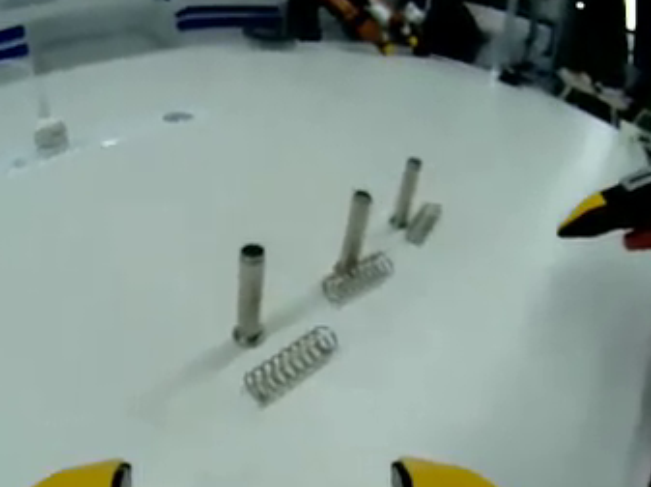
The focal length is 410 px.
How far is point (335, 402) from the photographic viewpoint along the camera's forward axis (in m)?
0.189

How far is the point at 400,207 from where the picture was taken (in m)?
0.326

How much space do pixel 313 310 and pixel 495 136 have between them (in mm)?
557

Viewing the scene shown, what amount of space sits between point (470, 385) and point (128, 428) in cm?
17.9

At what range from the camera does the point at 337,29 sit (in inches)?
58.00

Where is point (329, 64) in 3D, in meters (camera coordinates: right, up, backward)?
(0.023, 0.445, -0.958)

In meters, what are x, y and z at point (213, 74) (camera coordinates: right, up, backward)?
(-0.206, 0.334, -0.730)

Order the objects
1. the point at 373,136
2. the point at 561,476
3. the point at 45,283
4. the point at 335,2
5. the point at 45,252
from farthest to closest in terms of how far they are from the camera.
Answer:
the point at 335,2
the point at 373,136
the point at 45,252
the point at 45,283
the point at 561,476

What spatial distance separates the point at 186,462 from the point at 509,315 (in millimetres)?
224

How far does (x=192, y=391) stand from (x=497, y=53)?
2.508 meters

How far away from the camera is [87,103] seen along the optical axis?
53.7 centimetres

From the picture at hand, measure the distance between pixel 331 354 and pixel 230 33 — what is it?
102.45 inches

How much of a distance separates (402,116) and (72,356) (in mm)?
578

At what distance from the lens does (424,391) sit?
0.202 metres

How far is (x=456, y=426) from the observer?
187 mm

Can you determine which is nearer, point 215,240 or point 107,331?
point 107,331

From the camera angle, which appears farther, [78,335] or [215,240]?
[215,240]

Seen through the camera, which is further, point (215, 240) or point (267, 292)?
point (215, 240)

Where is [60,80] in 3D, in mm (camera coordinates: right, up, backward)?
(-540, 364, -687)

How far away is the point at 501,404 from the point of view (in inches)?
7.92

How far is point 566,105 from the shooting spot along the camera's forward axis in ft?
4.526

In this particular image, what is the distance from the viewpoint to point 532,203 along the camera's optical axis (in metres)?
0.435

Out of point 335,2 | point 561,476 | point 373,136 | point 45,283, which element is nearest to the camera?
point 561,476
